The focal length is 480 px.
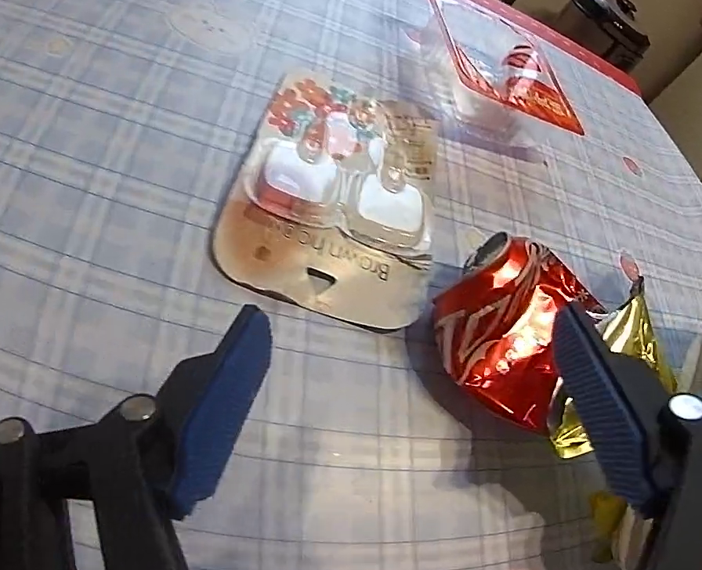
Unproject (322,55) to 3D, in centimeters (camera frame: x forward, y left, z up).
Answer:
(31.9, 2.4, 16.3)

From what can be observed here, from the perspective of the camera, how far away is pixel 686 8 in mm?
1284

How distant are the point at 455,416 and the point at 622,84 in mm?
578

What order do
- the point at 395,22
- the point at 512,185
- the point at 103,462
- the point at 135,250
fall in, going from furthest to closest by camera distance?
the point at 395,22, the point at 512,185, the point at 135,250, the point at 103,462

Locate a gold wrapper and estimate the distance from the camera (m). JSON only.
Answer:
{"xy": [629, 339], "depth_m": 0.201}

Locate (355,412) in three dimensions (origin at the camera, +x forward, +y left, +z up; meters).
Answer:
(0.216, -0.001, -0.058)

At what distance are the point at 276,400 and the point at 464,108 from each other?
27.2cm

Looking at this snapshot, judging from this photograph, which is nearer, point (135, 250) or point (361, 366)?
point (135, 250)

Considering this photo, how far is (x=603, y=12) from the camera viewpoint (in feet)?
3.300

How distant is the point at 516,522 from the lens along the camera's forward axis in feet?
0.711

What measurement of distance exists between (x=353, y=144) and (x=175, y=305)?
0.483 ft

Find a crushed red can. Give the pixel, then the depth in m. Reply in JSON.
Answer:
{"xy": [508, 330], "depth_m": 0.217}

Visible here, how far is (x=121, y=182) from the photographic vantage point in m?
0.216

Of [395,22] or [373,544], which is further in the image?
[395,22]

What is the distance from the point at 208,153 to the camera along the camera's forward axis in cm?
24.4

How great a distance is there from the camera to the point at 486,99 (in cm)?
29.0

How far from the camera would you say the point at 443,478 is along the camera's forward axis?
0.216 m

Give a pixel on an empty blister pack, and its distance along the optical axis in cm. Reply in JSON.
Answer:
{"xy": [335, 190], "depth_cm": 25.4}

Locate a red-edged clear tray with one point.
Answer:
(491, 72)

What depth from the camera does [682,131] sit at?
1.451m

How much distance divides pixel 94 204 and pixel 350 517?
18.0 cm
